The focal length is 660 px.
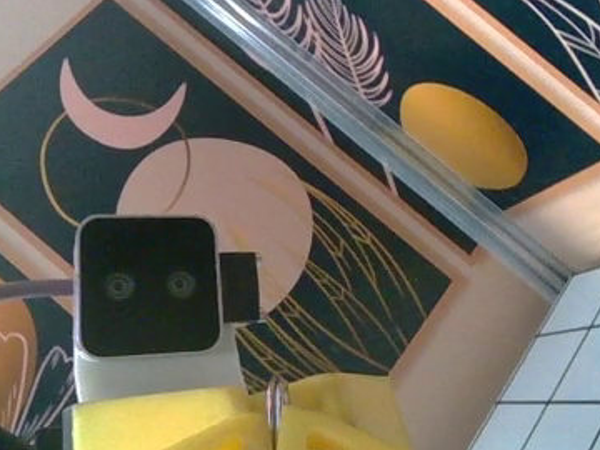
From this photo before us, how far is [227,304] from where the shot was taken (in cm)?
20.1

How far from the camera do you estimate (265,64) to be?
0.906m

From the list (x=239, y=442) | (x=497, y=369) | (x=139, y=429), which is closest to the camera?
(x=239, y=442)

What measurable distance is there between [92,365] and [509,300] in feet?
2.630

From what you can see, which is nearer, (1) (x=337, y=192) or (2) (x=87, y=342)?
(2) (x=87, y=342)

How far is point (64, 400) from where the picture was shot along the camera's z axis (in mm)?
739

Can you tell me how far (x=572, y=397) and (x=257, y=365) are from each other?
348mm

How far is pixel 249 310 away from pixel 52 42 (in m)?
0.757

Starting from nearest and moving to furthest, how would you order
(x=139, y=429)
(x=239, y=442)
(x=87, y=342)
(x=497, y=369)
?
1. (x=239, y=442)
2. (x=139, y=429)
3. (x=87, y=342)
4. (x=497, y=369)

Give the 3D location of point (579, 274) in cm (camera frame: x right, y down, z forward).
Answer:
(36.8, 6.4, 89.2)

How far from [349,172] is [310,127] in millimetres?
81

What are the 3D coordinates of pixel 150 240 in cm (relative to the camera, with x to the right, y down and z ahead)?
(-4.5, 0.5, 19.6)

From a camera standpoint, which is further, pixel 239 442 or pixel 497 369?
pixel 497 369

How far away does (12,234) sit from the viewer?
77.0 centimetres

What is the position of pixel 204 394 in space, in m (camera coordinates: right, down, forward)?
(-0.016, 0.028, 0.111)

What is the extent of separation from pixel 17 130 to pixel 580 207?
693 mm

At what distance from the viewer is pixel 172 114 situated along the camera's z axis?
86.1cm

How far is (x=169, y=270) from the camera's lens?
0.642ft

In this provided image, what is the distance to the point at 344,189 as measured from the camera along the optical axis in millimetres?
893

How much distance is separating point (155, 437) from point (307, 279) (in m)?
0.740

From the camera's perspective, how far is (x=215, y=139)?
2.846 ft

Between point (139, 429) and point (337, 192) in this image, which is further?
point (337, 192)

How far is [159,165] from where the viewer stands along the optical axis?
2.754ft
